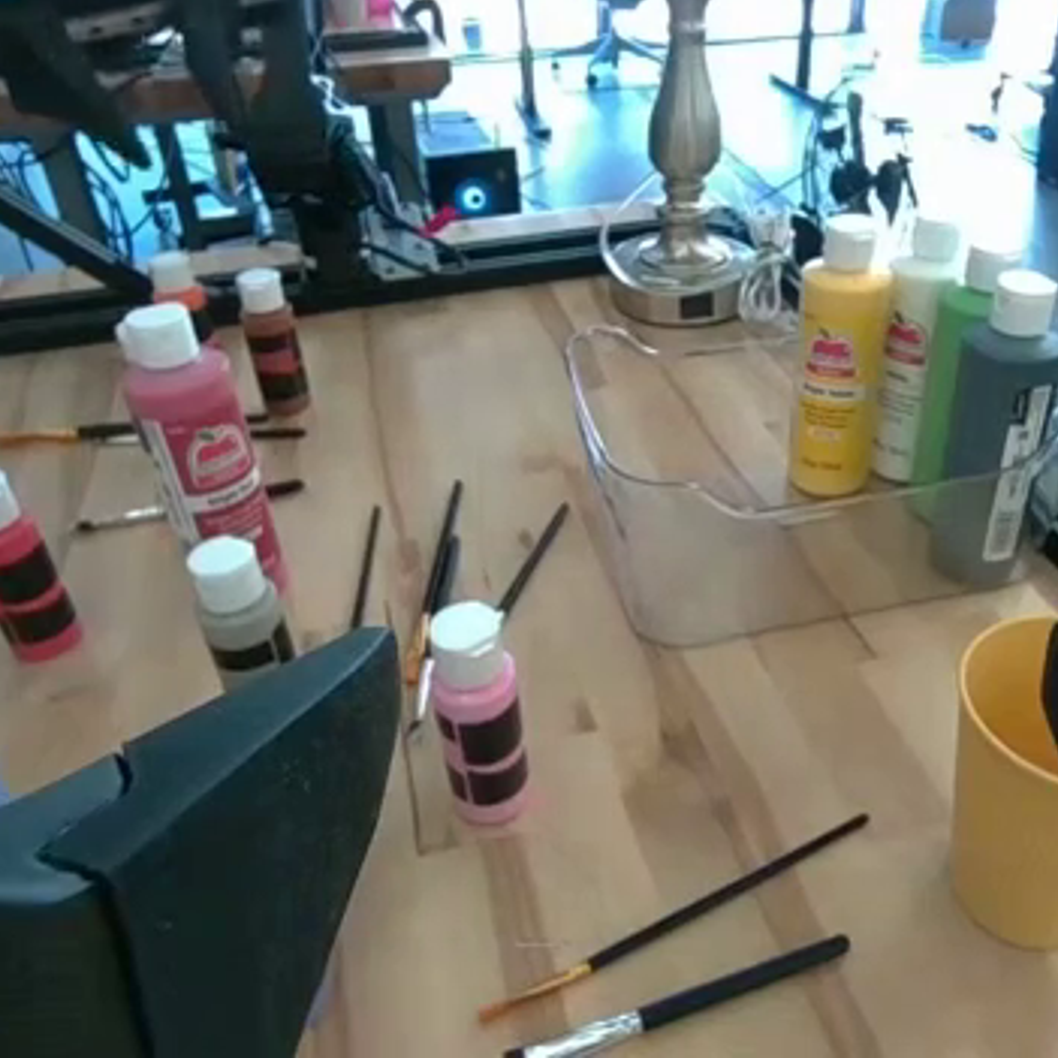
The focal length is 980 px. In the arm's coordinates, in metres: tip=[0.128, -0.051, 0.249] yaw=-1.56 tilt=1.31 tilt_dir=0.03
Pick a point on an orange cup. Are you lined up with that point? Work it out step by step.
Orange cup: at (1032, 875)
Going straight down, the gripper lands: below the picture
Offset right in the picture ≈ 0.107 m
Offset up in the picture ≈ 0.124 m
Picture right, in the arm's axes = (cos(yaw), sin(yaw)) = (cos(-1.56), sin(-1.56)) = (0.011, -1.000)
Picture up, in the arm's axes = (-sin(yaw), cos(yaw)) = (1.000, 0.011)
Move = offset right × picture right + offset up × picture up = 0.107 × (0.011, -1.000) + 0.124 × (1.000, 0.011) = (0.125, -0.106) m
New position = tip + move = (0.128, -0.051) + (0.125, -0.106) = (0.253, -0.157) m
Length of the move = √(0.125² + (-0.106)²) = 0.164 m
Lined up (within 0.02 m)? 0.164 ≥ 0.02, so no
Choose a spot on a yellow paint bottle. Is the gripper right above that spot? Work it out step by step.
Yellow paint bottle: at (845, 287)
Going straight down, the gripper lands: below the picture
Offset right in the picture ≈ 0.080 m
Offset up in the picture ≈ 0.412 m
Picture right, in the arm's axes = (cos(yaw), sin(yaw)) = (cos(-1.56), sin(-1.56)) = (0.011, -1.000)
Picture up, in the arm's axes = (-sin(yaw), cos(yaw)) = (1.000, 0.011)
Move = offset right × picture right + offset up × picture up = 0.080 × (0.011, -1.000) + 0.412 × (1.000, 0.011) = (0.413, -0.075) m
New position = tip + move = (0.128, -0.051) + (0.413, -0.075) = (0.541, -0.126) m
Length of the move = √(0.413² + (-0.075)²) = 0.420 m
Lined up (within 0.02 m)? 0.420 ≥ 0.02, so no
